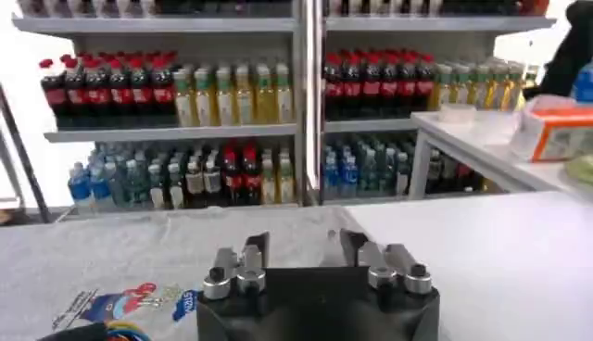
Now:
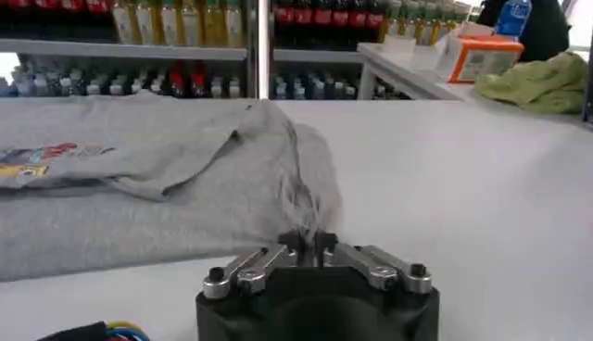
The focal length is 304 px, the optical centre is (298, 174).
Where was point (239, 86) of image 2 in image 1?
[289, 159]
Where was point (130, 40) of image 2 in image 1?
[189, 123]
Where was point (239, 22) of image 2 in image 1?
[289, 100]
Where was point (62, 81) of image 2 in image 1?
[128, 163]
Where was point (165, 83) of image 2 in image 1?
[218, 158]
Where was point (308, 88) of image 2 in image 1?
[358, 156]
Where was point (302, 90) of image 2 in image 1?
[352, 159]
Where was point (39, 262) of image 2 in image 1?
out of view
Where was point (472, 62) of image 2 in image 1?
[556, 140]
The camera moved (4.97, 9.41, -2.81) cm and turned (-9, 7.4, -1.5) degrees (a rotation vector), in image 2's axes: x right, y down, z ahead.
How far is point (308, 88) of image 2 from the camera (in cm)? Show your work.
Match in image 1: (358, 156)
Lens distortion: small
Corrected for the turn = (358, 156) rotated by (9, -7.4, 1.5) degrees = (320, 109)
Shift in y = 109 − 88 = 21 px
Pixels from centre = 109 − 174 = -65 px
Depth = (focal length × move down − pixels from centre × move ahead) ÷ shift = (304 × 9.41 − (-65) × (-2.81)) ÷ 21 = (2860.64 − 182.65) ÷ 21 = 2677.99 ÷ 21 = 127.5 cm
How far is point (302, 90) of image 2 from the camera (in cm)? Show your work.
Match in image 1: (352, 159)
Lens distortion: small
Corrected for the turn = (352, 159) rotated by (9, -7.4, 1.5) degrees = (314, 112)
Shift in y = 112 − 90 = 22 px
Pixels from centre = 112 − 174 = -62 px
Depth = (focal length × move down − pixels from centre × move ahead) ÷ shift = (304 × 9.41 − (-62) × (-2.81)) ÷ 22 = (2860.64 − 174.22) ÷ 22 = 2686.42 ÷ 22 = 122.1 cm
